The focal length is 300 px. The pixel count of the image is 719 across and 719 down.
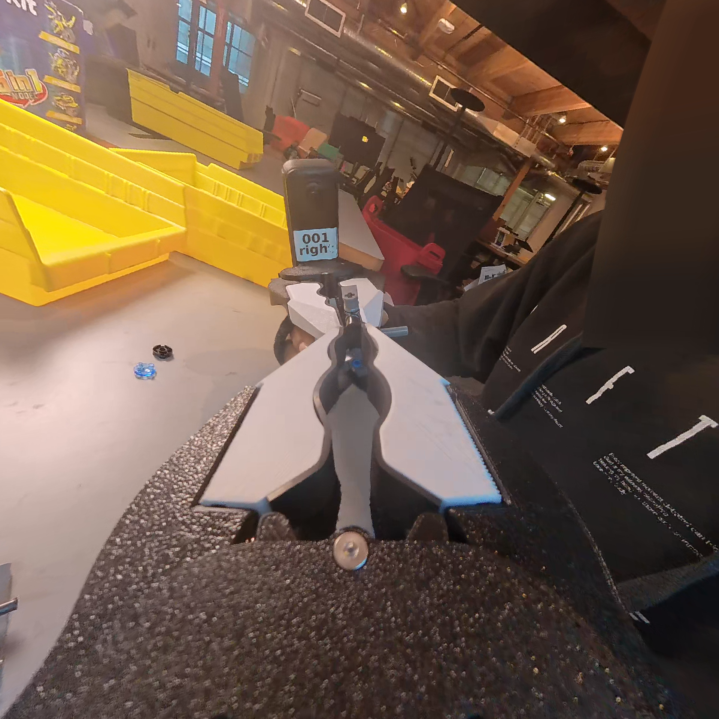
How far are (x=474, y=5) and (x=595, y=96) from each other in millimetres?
1634

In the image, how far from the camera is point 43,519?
163mm

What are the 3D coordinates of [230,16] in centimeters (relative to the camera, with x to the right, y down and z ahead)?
(-163.5, -435.8, 383.5)

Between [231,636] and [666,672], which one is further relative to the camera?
[666,672]

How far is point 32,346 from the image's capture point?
239mm

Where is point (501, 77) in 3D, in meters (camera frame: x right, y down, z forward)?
(2.178, -4.319, 4.624)

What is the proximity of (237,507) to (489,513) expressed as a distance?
5.2 centimetres

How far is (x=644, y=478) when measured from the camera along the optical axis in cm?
16.8

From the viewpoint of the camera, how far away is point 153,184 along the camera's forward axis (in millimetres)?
387

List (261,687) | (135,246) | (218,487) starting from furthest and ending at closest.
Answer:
(135,246)
(218,487)
(261,687)

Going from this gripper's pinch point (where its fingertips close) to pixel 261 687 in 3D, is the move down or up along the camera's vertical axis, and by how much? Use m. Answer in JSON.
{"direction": "down", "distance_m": 0.056}

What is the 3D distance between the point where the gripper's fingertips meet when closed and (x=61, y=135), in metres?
0.494

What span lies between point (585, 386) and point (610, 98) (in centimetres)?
493.5

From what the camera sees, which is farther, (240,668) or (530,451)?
(530,451)

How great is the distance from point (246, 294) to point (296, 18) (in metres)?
5.937

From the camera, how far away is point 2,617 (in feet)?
0.436

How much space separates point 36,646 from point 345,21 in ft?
21.525

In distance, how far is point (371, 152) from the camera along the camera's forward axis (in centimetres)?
445.0

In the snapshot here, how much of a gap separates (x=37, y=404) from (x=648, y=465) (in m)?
0.387

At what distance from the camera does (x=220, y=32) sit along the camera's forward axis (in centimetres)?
382.1

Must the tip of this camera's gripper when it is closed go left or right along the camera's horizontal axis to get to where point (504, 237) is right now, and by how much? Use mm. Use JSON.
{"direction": "right", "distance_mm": 1749}

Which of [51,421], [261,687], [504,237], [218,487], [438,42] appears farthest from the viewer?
[438,42]

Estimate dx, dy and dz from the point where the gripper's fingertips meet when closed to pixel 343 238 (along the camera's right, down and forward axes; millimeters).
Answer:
(-39, -274, 568)

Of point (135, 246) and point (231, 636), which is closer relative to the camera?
point (231, 636)

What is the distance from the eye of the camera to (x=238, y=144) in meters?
0.802

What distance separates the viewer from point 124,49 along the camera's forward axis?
1.751m

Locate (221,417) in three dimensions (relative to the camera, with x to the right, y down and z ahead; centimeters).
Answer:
(-3.9, 1.6, 8.5)
